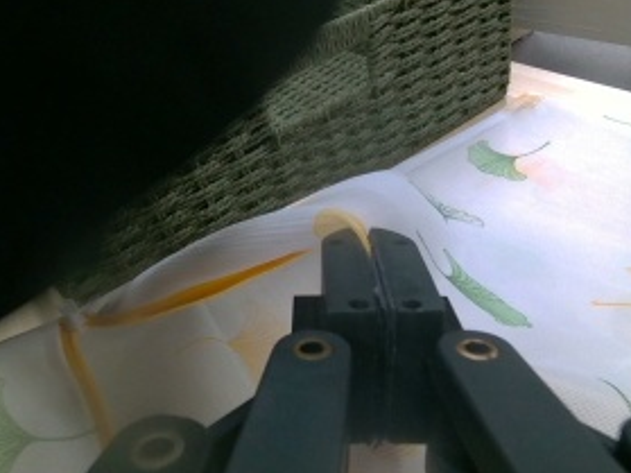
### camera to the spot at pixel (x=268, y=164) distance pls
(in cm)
30.6cm

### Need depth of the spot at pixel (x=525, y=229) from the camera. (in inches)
11.9in

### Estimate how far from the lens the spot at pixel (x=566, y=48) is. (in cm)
135.1cm

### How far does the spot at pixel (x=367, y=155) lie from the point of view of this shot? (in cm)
35.2cm

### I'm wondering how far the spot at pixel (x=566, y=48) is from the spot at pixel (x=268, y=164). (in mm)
1358mm

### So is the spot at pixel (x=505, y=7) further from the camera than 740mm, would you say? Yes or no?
no

